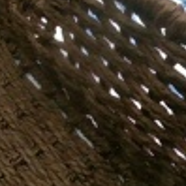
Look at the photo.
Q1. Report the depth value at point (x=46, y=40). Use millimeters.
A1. Somewhere near 224mm.

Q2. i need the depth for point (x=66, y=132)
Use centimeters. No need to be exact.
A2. It's 24cm away.

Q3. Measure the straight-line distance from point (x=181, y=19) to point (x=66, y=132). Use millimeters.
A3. My estimate is 123mm.

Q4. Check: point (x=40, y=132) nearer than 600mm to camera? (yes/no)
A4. yes

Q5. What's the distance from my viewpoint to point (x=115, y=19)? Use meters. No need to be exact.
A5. It's about 0.17m away.

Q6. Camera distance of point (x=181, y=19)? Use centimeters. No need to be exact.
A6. Close to 14cm.

